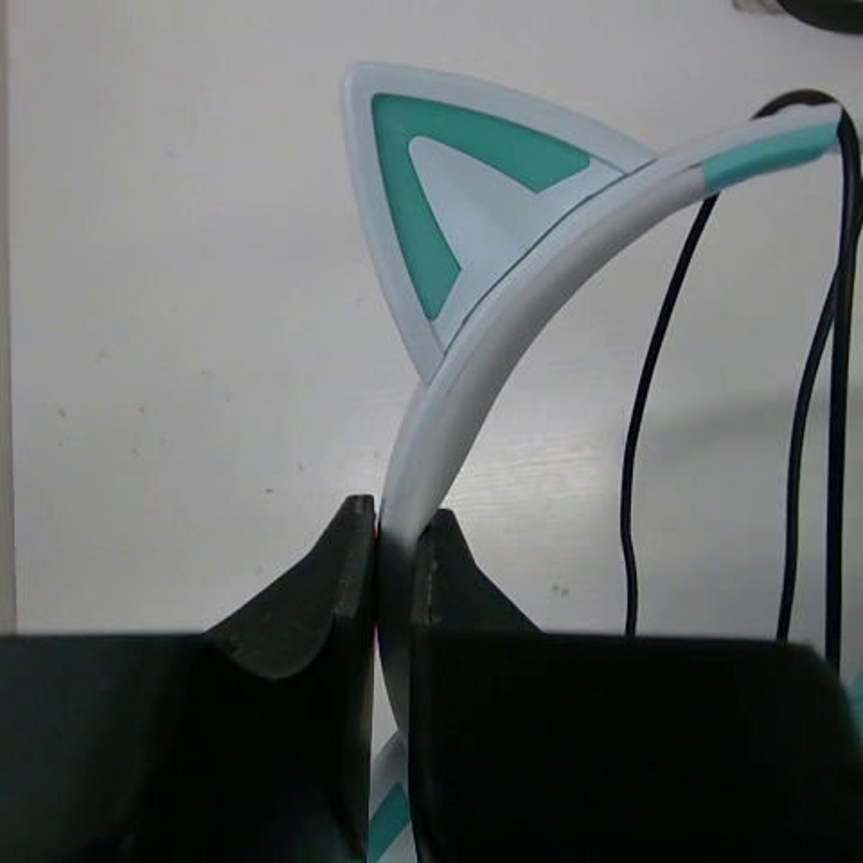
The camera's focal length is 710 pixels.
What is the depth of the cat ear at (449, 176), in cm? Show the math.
Actual span ~ 4.0 cm
Edge pixels: (348, 73), (526, 254)
Apparent span = sqrt((526 - 348)**2 + (254 - 73)**2) = 254 px
Depth = focal length * actual span / apparent span = 710 * 4.0 / 254 = 11.2 cm
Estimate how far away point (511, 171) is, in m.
0.114
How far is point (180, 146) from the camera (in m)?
0.499
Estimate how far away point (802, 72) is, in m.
0.370
